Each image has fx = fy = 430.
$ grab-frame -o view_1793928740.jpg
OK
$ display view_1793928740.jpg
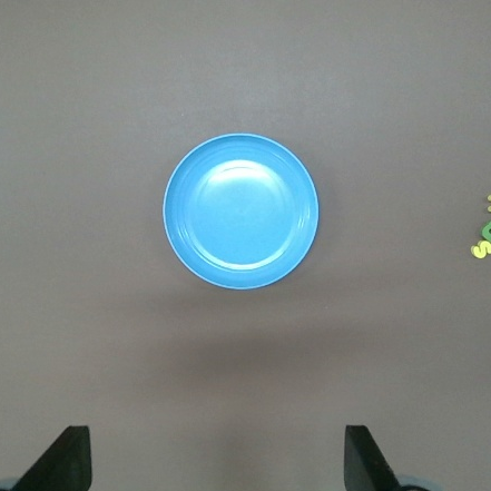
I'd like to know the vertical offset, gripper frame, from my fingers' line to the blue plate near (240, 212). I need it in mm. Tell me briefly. The blue plate near (240, 212) is 105 millimeters up.
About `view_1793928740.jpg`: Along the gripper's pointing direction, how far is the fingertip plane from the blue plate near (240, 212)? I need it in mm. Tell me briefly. Looks like 414 millimeters.
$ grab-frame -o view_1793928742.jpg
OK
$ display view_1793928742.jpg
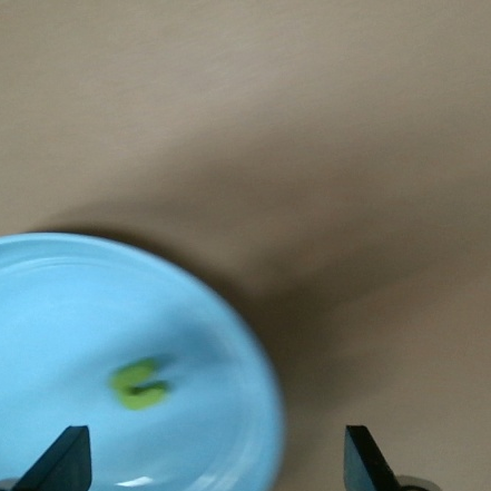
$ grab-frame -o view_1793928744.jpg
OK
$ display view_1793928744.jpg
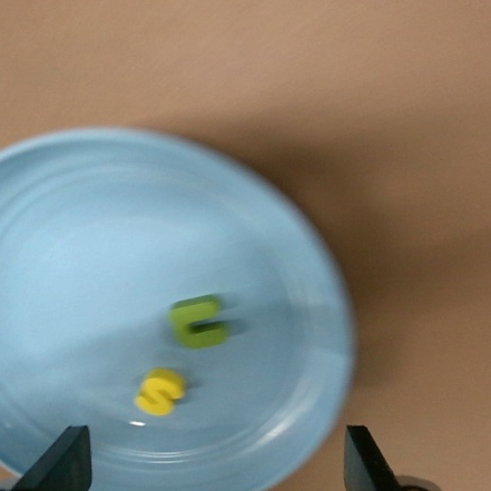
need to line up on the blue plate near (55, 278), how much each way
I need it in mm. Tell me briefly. It needs 79 millimeters to the left and 56 millimeters up.
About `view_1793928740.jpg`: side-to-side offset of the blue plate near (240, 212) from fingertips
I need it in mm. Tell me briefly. Around 3 millimeters to the right.
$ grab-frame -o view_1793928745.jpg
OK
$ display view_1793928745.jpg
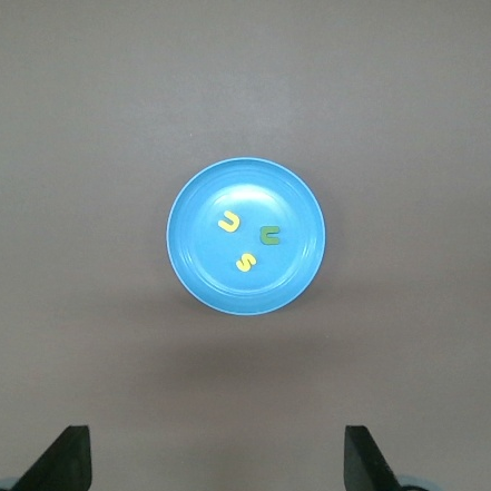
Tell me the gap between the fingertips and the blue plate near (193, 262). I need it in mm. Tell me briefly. 404 millimeters from the fingertips.
